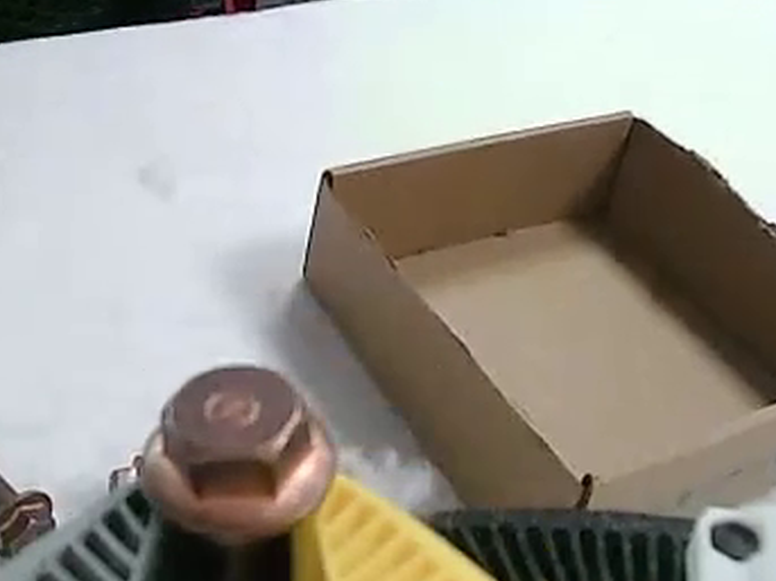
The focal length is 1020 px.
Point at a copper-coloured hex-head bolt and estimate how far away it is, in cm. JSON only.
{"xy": [236, 455], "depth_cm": 9.9}
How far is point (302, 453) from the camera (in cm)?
10.5
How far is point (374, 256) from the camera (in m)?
0.331
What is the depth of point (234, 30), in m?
0.512
